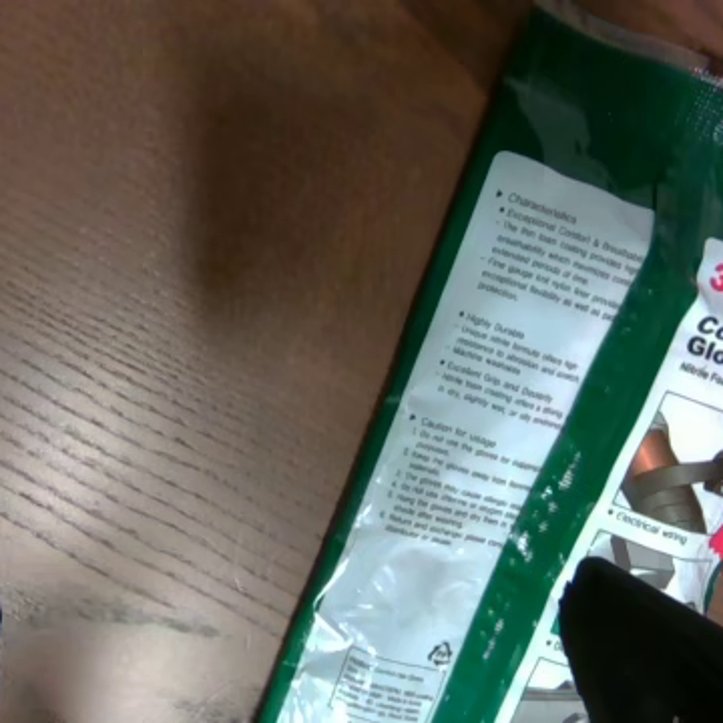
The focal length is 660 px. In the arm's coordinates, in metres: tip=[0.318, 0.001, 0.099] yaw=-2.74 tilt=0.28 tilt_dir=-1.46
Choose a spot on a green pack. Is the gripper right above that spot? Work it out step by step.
Green pack: pixel (675, 223)
Where the gripper would land: (244, 404)
Error right in the picture ~ 0.125 m
Error up in the picture ~ 0.057 m
Picture right, in the arm's axes = (cos(yaw), sin(yaw)) = (cos(-2.74), sin(-2.74)) = (-0.920, -0.391)
Picture up, in the arm's axes = (-sin(yaw), cos(yaw)) = (0.391, -0.920)
Move = error right * picture right + error up * picture up = 0.125 * (-0.920, -0.391) + 0.057 * (0.391, -0.920) = (-0.093, -0.101) m
Target = tip + move = (0.318, 0.001) + (-0.093, -0.101) = (0.225, -0.100) m
Distance to move = sqrt((-0.093)**2 + (-0.101)**2) = 0.137 m
Lined up (within 0.02 m)? 0.137 >= 0.02, so no
